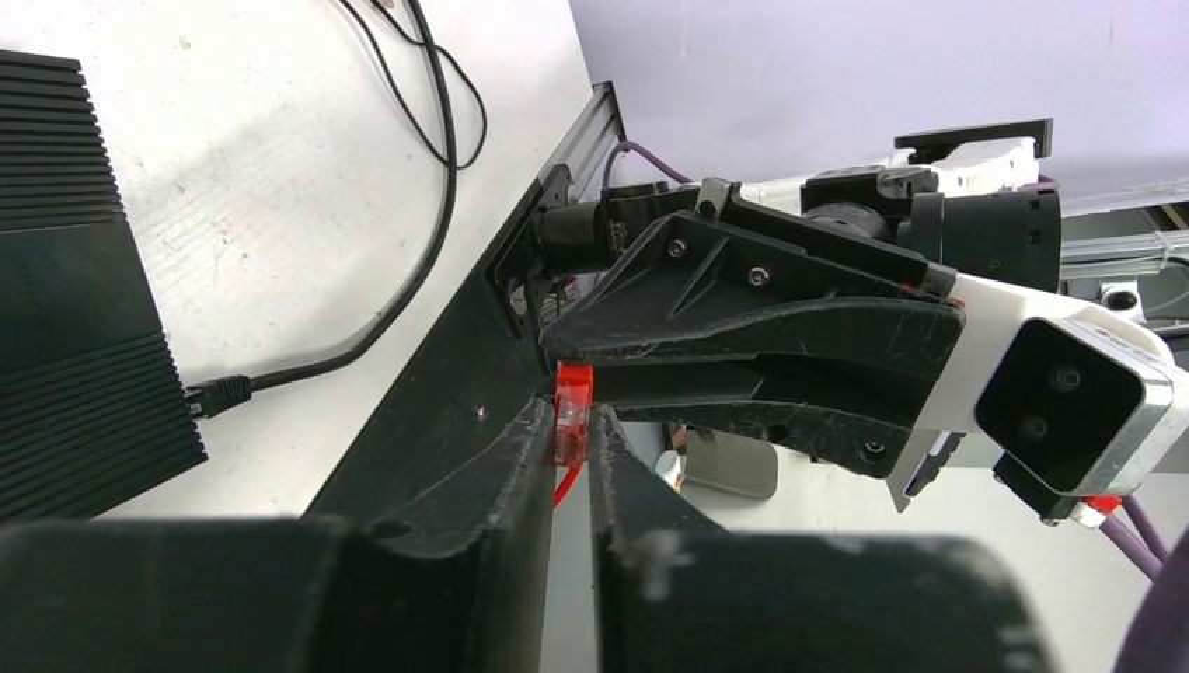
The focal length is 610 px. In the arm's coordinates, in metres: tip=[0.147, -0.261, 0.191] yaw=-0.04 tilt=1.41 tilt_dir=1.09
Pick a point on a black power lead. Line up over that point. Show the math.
Black power lead: at (220, 393)
Going straight down, the gripper lands at: (146, 425)
Error right in the image ≈ 0.033 m
Error up in the image ≈ 0.016 m
Image right, in the arm's axes = (cos(yaw), sin(yaw)) = (cos(-0.04), sin(-0.04)) = (0.999, -0.040)
Image up, in the arm's axes = (-sin(yaw), cos(yaw)) = (0.040, 0.999)
Move = error right * image right + error up * image up = 0.033 * (0.999, -0.040) + 0.016 * (0.040, 0.999) = (0.034, 0.015) m
Target = tip + move = (0.147, -0.261) + (0.034, 0.015) = (0.181, -0.246) m
Distance to move = sqrt(0.034^2 + 0.015^2) = 0.037 m
Already lined up (within 0.02 m)? 0.037 >= 0.02, so no
